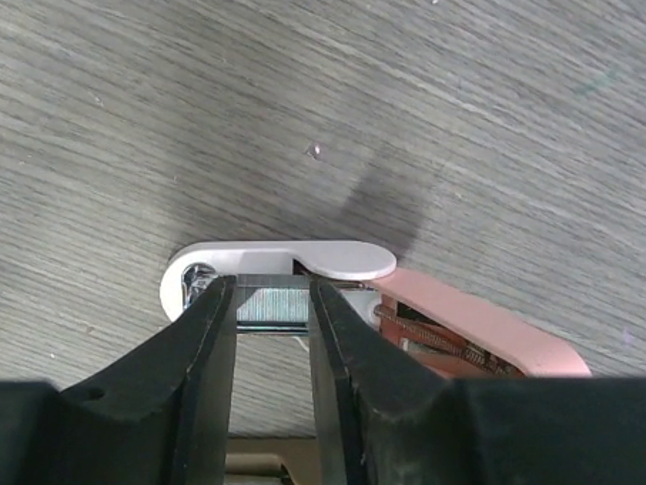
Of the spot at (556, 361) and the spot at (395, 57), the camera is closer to the spot at (556, 361).
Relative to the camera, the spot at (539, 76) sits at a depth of 159 mm.
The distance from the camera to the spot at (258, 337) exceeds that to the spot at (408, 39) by 28 mm.
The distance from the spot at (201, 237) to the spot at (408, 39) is 80 mm.
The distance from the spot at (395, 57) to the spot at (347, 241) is 53 mm.
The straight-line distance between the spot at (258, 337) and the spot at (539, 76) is 113 mm.
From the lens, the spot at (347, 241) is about 166 mm away.
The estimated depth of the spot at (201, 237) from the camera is 163 mm.
